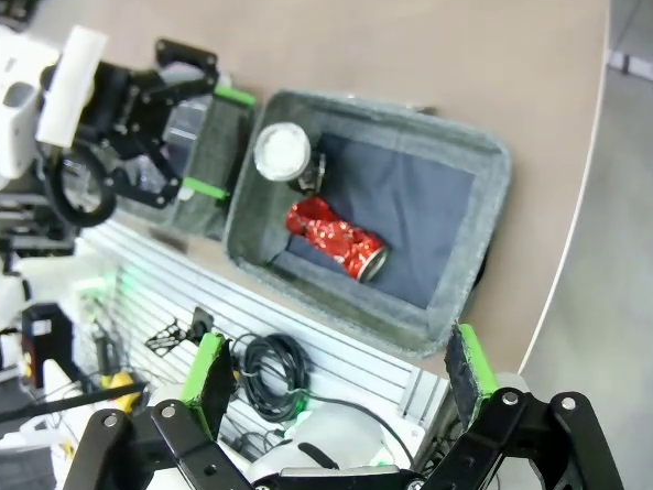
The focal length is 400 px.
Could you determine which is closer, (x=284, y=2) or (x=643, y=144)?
(x=284, y=2)

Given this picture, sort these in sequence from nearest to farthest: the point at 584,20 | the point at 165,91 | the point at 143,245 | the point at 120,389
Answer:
the point at 165,91, the point at 584,20, the point at 120,389, the point at 143,245

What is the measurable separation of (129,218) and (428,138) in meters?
0.570

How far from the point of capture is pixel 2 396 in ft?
8.389

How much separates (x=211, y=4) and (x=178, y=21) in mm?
88

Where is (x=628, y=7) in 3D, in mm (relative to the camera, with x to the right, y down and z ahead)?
(1091, -862, 967)

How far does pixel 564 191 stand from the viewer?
14.65 inches

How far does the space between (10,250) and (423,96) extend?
2.454m

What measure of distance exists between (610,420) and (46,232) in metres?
3.026

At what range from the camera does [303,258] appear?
1.686ft

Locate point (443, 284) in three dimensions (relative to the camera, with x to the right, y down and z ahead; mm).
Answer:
(128, 44, 429)

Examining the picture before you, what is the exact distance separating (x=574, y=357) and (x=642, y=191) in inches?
23.48

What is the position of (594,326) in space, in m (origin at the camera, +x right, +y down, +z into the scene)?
(0.875, 0.266, 1.095)

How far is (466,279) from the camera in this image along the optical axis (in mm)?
352

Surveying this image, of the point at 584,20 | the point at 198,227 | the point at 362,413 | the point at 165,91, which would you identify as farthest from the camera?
the point at 362,413

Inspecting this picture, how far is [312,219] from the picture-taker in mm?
463

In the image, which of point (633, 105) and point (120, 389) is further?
point (633, 105)

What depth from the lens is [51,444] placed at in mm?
896

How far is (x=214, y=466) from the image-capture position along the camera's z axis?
78mm

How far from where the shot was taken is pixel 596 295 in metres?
1.095

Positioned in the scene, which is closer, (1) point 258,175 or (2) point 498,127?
(2) point 498,127

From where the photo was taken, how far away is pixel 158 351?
2.326 feet

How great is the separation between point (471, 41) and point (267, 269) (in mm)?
383
